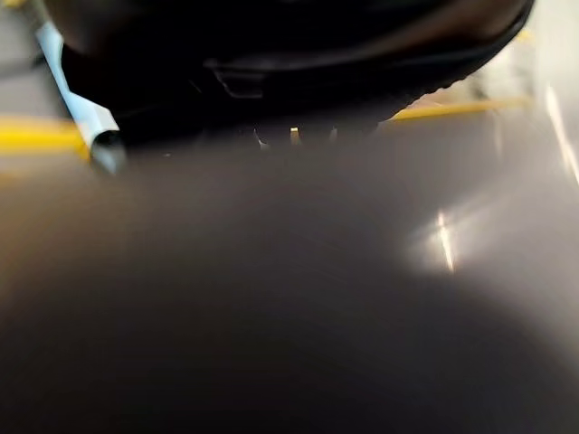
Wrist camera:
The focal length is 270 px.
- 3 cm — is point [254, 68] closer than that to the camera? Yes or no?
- no
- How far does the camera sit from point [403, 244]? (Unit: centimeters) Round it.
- 7 cm
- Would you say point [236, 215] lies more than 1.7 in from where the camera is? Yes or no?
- yes
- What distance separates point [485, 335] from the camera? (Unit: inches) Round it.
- 2 in
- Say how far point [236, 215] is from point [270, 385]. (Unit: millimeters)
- 34 mm
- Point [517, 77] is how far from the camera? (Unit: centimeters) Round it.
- 13 cm
